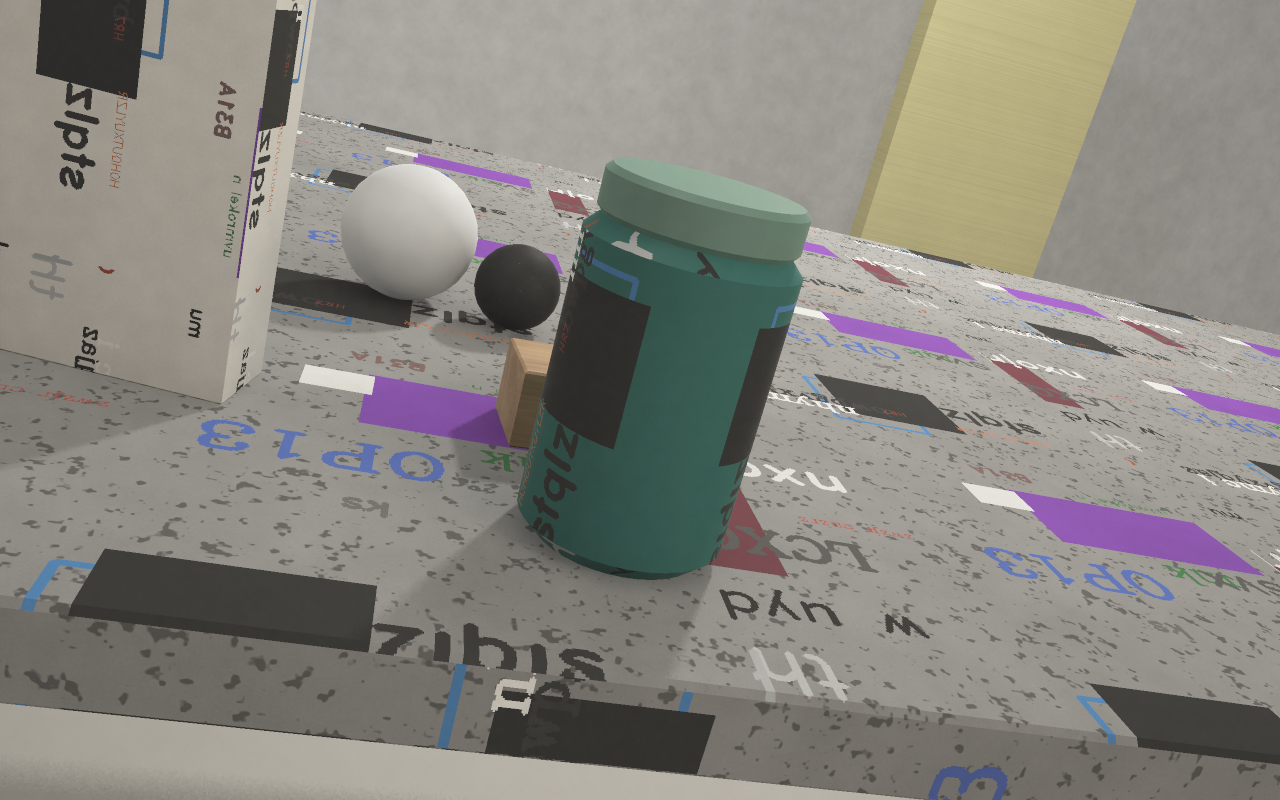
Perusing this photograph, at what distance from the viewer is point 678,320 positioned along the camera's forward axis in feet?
1.011

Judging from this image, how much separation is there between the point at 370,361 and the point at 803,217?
218 mm

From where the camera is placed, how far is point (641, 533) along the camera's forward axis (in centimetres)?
33.0

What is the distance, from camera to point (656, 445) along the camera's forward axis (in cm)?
32.0

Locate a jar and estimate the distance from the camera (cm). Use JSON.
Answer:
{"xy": [661, 368], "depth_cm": 31.3}

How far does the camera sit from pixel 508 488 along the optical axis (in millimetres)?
380

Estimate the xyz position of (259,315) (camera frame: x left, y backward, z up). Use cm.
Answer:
(13.8, -40.1, 3.1)

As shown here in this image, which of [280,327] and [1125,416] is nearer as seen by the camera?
[280,327]

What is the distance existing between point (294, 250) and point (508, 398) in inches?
8.97

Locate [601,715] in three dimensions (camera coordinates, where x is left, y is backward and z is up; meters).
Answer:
(0.010, -0.293, -0.083)

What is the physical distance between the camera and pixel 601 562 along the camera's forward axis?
1.092 feet

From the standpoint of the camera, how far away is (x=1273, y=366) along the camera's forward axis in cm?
108.0

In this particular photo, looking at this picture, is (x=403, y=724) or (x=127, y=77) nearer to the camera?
(x=403, y=724)

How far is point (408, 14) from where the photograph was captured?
300.7 cm

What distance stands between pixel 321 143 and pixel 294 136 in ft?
1.827

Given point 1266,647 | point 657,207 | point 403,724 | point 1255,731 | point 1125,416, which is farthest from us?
point 1125,416

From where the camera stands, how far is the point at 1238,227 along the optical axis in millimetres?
4376

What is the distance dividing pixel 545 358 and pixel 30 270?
0.179 m
